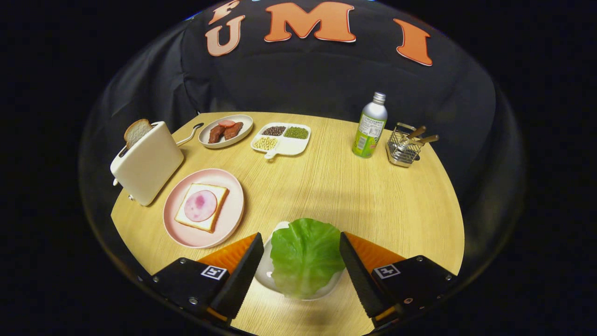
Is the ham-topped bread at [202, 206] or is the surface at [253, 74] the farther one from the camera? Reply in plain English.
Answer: The surface at [253, 74] sits farther back.
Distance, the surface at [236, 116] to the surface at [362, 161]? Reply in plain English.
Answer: I get 19.8 inches.
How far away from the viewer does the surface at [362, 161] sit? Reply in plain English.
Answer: About 15.2 inches.
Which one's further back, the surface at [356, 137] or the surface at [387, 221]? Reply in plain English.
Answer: It's the surface at [356, 137].
